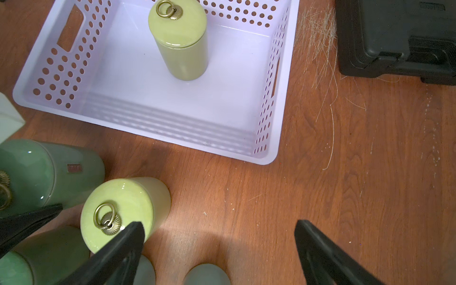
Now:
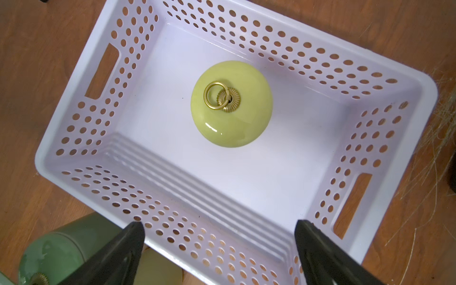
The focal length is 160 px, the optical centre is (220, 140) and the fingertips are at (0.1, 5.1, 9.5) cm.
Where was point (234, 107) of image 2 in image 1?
[179, 15]
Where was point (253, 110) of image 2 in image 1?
[193, 18]
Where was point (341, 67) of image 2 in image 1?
out of view
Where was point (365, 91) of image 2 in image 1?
[269, 16]
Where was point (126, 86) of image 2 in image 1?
[92, 48]
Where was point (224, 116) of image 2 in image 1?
[173, 22]
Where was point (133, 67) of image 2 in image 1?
[97, 33]
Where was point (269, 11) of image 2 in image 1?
out of view
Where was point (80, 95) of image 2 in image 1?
[52, 42]
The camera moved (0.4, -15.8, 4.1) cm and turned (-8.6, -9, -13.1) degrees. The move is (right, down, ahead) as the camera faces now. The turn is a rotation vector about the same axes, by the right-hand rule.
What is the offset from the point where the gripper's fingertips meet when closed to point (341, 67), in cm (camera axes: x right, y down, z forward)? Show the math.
In image 1: out of view, so can't triangulate
Depth ≈ 17.1 cm
Right of the camera ≈ 13.0 cm
Down from the camera ≈ -7.3 cm
Offset = (right, down, depth) - fingertips = (13.0, -7.3, 17.1) - (0.1, 5.1, 9.5) = (12.9, -12.4, 7.6) cm
Is that point where the fingertips would close? no
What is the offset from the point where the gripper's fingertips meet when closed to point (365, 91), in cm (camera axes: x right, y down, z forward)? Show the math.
In image 1: (269, 16)
Lens distortion: small, but non-square pixels can throw off triangulation
Depth ≈ 18.8 cm
Right of the camera ≈ 17.1 cm
Down from the camera ≈ -5.3 cm
Offset = (right, down, depth) - fingertips = (17.1, -5.3, 18.8) - (0.1, 5.1, 9.5) = (17.0, -10.4, 9.3) cm
Is that point where the fingertips would close? no
